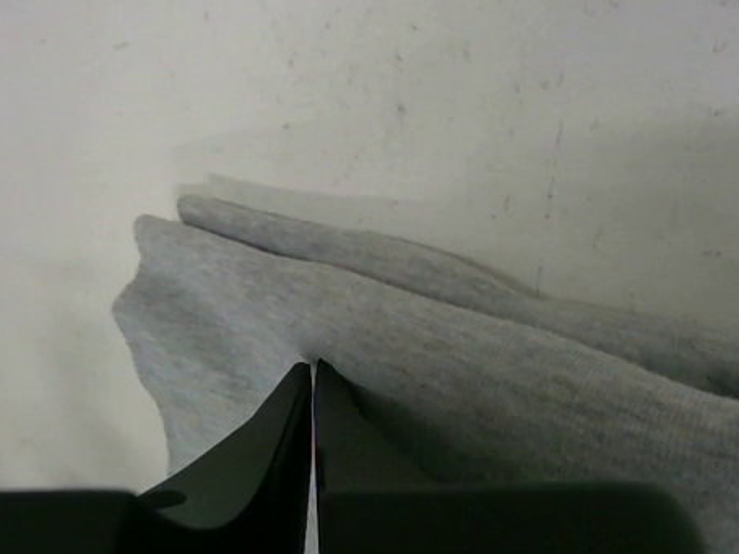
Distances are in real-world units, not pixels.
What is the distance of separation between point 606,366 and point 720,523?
29 mm

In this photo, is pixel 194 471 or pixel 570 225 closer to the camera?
pixel 194 471

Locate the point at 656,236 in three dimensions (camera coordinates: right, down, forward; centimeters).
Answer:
(5.0, -0.7, 11.5)

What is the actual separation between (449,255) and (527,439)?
45mm

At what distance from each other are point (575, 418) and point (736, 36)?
6.6 cm

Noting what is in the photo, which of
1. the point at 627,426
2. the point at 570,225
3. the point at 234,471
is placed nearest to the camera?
the point at 234,471

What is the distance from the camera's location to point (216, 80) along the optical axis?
0.646 ft

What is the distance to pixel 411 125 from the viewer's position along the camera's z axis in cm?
14.8

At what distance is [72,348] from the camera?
314 millimetres

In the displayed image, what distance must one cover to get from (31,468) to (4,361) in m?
0.072

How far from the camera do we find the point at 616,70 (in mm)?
116

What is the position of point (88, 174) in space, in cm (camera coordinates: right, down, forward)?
(-12.1, -4.4, 27.0)

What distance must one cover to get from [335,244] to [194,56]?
89mm

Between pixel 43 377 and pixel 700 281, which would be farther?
pixel 43 377

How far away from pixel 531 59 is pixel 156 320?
138 millimetres

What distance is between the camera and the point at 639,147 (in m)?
0.115

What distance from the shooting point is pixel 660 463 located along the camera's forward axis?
10.2 cm

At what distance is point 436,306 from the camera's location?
0.136m

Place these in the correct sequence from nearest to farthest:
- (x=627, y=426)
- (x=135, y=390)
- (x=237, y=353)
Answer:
(x=627, y=426), (x=237, y=353), (x=135, y=390)

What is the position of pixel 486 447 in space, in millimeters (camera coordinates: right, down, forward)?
(22, 33, 123)

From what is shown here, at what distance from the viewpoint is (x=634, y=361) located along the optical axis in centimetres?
11.5

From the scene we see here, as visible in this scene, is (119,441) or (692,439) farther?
(119,441)

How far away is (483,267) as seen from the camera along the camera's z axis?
0.458 feet
